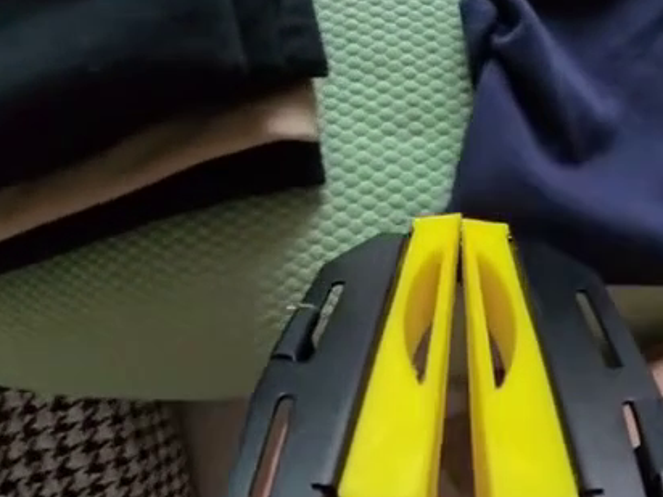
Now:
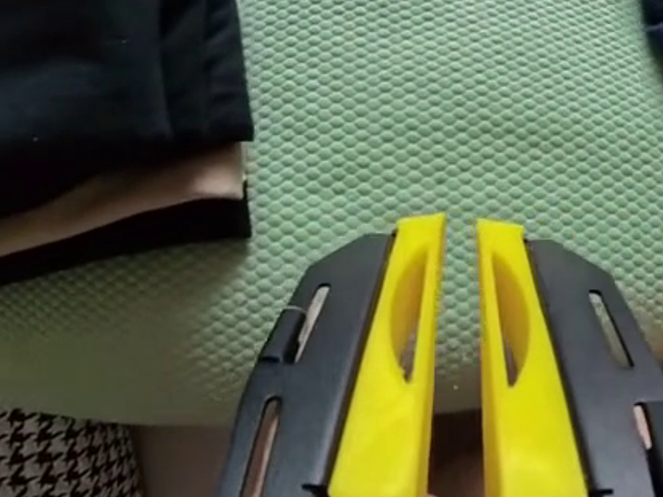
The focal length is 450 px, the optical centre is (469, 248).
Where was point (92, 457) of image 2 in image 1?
[139, 441]
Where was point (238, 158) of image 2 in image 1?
[312, 97]
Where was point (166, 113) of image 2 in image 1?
[240, 41]
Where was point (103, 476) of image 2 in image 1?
[152, 460]
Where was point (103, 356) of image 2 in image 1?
[162, 328]
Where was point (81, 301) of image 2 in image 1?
[134, 270]
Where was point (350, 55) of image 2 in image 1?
out of view
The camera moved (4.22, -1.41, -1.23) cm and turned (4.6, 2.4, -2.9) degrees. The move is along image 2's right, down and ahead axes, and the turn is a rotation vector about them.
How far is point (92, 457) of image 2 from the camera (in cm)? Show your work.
Same point in image 1: (139, 441)
Lens distortion: too large to triangulate
Depth by eye ≈ 46.8 cm
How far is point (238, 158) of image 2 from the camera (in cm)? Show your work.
Same point in image 1: (312, 97)
Lens distortion: too large to triangulate
Depth by eye ≈ 22.5 cm
